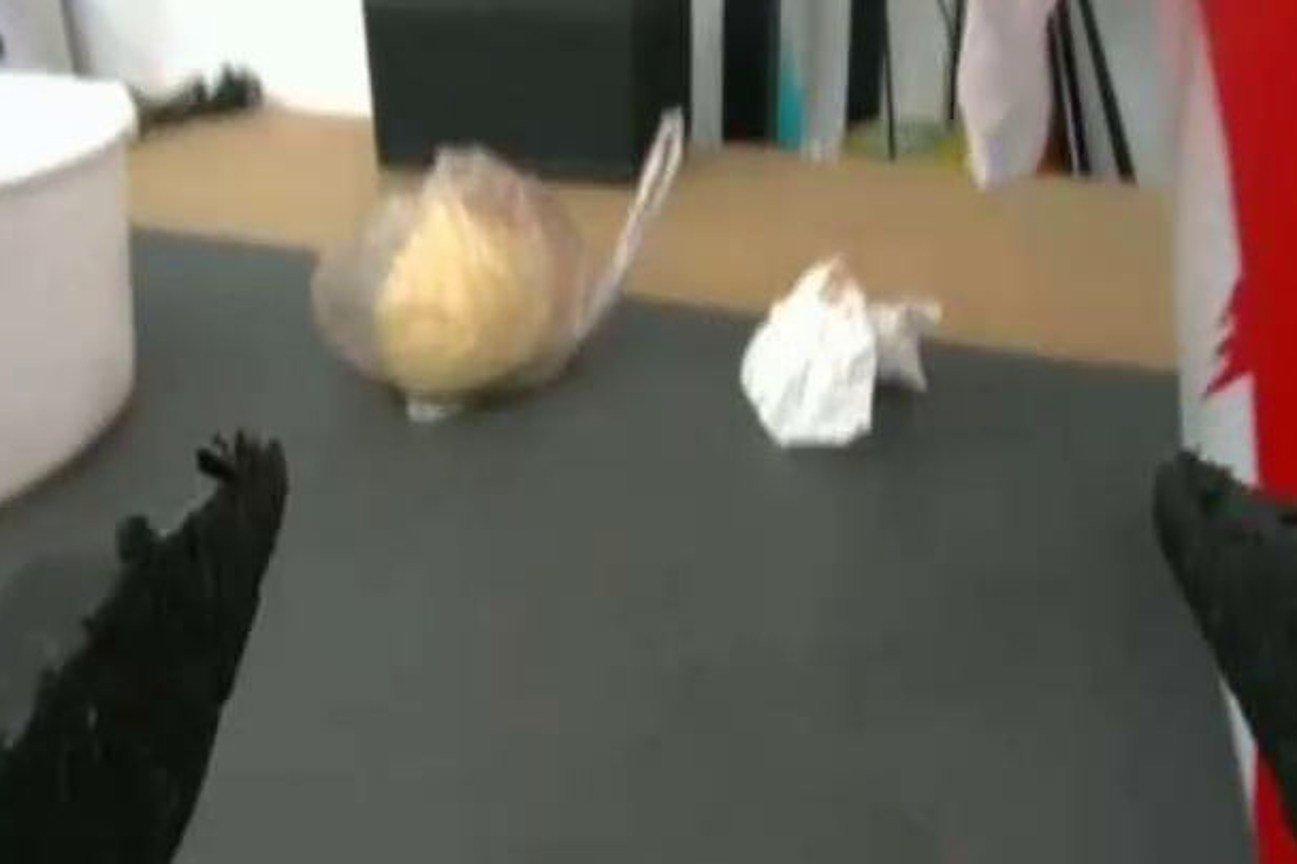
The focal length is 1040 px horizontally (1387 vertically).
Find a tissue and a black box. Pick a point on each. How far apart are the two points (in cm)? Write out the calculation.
Tissue: at (815, 363), depth ≈ 40.7 cm
Black box: at (545, 65), depth ≈ 68.1 cm
Offset across the image ≈ 21.3 cm
Depth offset = 68.1 - 40.7 = 27.4 cm
Straight-line distance = sqrt(offset across the image^2 + depth offset^2) = sqrt(21.3^2 + 27.4^2) = 34.7 cm
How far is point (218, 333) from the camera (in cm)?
50.4
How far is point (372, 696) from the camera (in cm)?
30.5
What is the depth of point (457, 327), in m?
0.425
